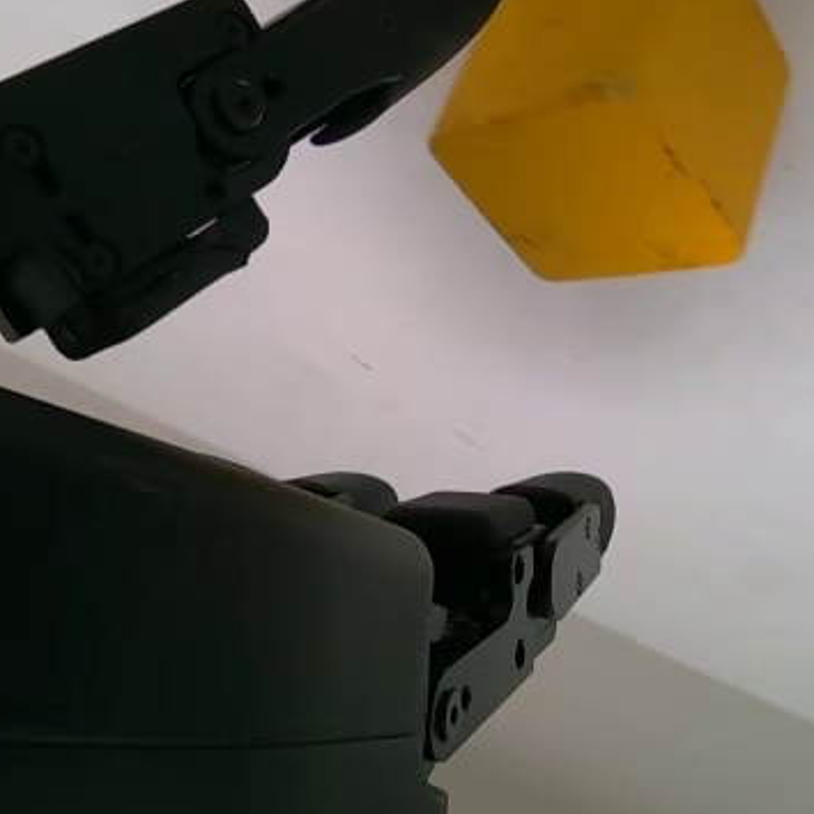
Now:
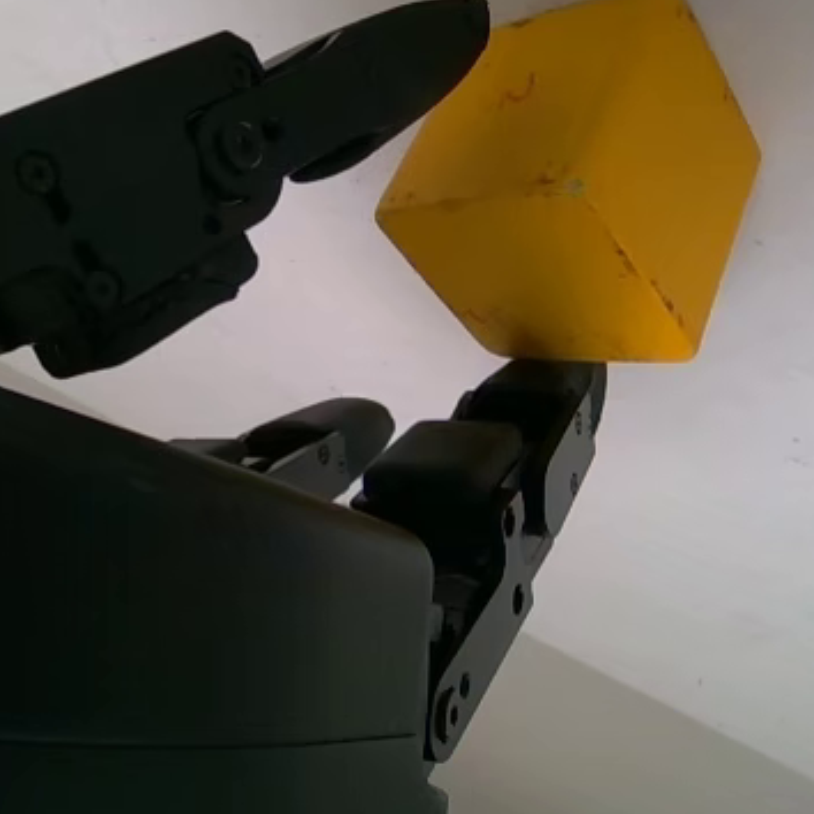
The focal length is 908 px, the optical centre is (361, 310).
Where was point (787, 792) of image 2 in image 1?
[808, 741]
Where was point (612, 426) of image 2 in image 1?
[640, 368]
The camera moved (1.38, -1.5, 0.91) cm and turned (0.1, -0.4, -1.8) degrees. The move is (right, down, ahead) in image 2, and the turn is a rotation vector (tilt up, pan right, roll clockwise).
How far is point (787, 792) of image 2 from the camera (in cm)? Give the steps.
Same point in image 1: (808, 741)
Lens distortion: small
With the camera's turn undone = (808, 741) rotated by (-0.1, 0.4, 1.8) degrees = (802, 758)
Parallax in y = 758 − 792 = -34 px
Pixels from centre = 758 − 310 = 448 px
Depth = (focal length × move down − pixels from centre × move ahead) ÷ parallax = (908 × (-1.5) − 448 × 0.91) ÷ (-34) = (-1362 − 407.68) ÷ (-34) = -1769.68 ÷ (-34) = 52.0 cm
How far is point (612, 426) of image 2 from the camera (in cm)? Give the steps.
Same point in image 1: (640, 368)
Lens distortion: small
With the camera's turn undone = (640, 368) rotated by (-0.1, 0.4, 1.8) degrees = (645, 379)
Parallax in y = 379 − 426 = -47 px
Pixels from centre = 379 − 310 = 69 px
Depth = (focal length × move down − pixels from centre × move ahead) ÷ parallax = (908 × (-1.5) − 69 × 0.91) ÷ (-47) = (-1362 − 62.79) ÷ (-47) = -1424.79 ÷ (-47) = 30.3 cm
